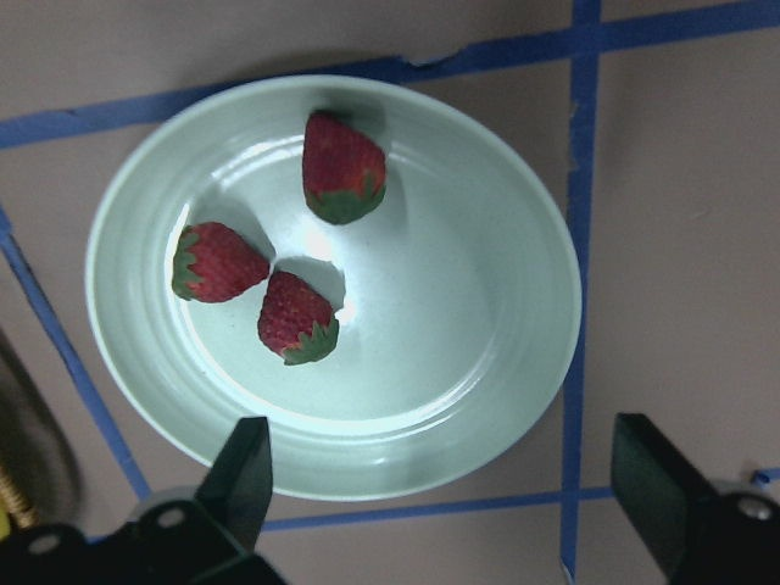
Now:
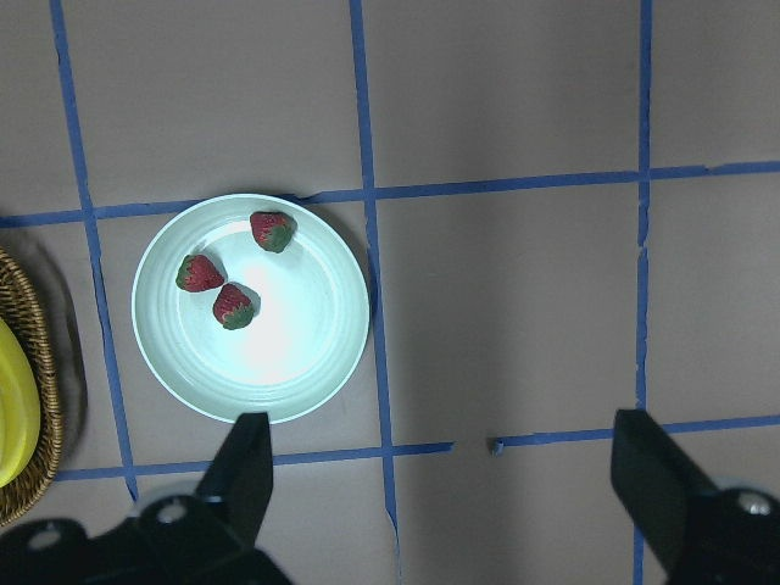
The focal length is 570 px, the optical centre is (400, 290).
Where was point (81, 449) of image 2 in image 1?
[87, 519]
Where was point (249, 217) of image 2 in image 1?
[303, 127]
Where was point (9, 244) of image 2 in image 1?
out of view
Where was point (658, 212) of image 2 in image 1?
out of view
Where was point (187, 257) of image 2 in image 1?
[184, 234]
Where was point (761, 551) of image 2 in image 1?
on the gripper
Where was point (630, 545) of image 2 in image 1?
out of view
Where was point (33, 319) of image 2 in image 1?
out of view
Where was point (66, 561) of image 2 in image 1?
on the gripper
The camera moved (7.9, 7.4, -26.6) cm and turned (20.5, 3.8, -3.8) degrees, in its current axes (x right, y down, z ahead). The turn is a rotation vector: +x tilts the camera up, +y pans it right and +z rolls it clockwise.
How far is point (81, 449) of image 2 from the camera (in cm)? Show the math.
Same point in image 1: (87, 519)
Lens distortion: small
Without the rotation = (87, 519) rotated by (-20.5, -3.8, 3.8) degrees = (-81, 798)
Disparity in y = 798 − 449 = 349 px
Pixels from centre = 798 − 290 = 508 px
Depth = (focal length × move down − pixels from centre × move ahead) / disparity = (570 × 7.4 − 508 × (-26.6)) / 349 = (4218 − (-13512.8)) / 349 = 17730.8 / 349 = 50.8 cm
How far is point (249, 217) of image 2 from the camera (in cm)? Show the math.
Same point in image 1: (303, 127)
Lens distortion: small
Without the rotation = (303, 127) rotated by (-20.5, -3.8, 3.8) degrees = (272, 327)
Disparity in y = 327 − 217 = 110 px
Pixels from centre = 327 − 290 = 37 px
Depth = (focal length × move down − pixels from centre × move ahead) / disparity = (570 × 7.4 − 37 × (-26.6)) / 110 = (4218 − (-984.2)) / 110 = 5202.2 / 110 = 47.3 cm
